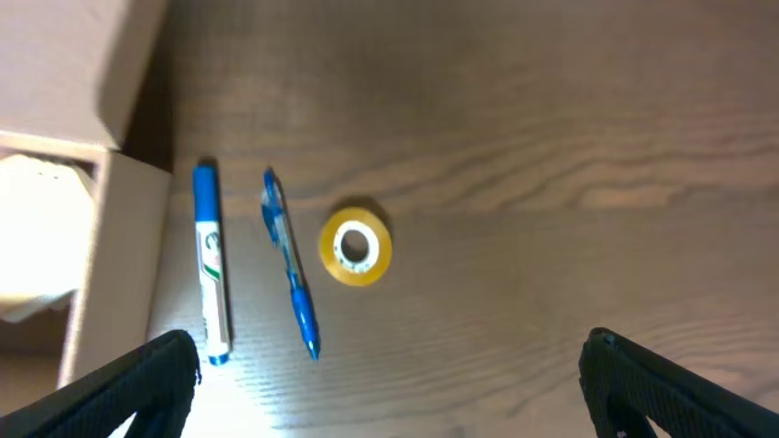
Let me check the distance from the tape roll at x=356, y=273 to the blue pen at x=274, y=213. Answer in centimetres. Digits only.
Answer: 7.4
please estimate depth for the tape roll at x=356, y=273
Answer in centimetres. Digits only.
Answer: 29.4
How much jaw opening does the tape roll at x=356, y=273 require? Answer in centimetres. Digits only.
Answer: 5.7
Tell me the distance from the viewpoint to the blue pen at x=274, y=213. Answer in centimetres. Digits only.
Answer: 28.8
